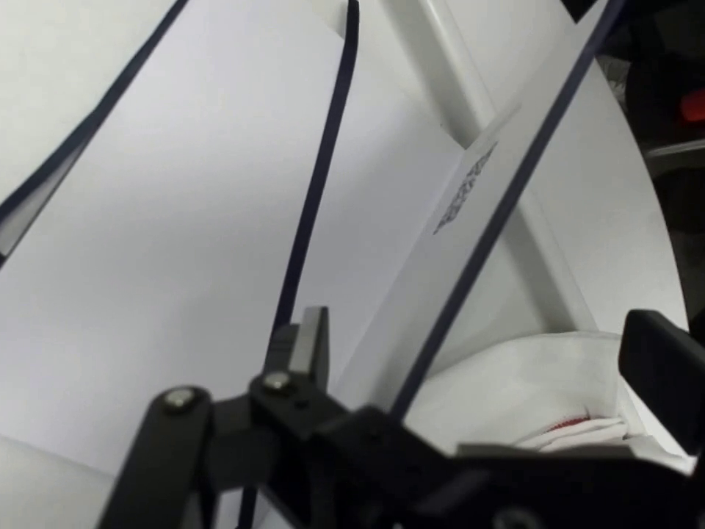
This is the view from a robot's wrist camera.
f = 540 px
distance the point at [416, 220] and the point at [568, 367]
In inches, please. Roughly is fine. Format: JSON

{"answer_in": 5}

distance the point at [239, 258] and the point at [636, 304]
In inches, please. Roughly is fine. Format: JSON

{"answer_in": 11}

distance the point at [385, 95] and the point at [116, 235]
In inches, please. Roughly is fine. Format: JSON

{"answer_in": 6}

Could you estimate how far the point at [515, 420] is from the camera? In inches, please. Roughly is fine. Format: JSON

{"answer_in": 12}

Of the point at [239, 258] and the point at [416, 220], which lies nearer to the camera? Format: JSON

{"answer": "point at [239, 258]"}

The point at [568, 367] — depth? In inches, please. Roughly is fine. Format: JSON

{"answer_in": 12}

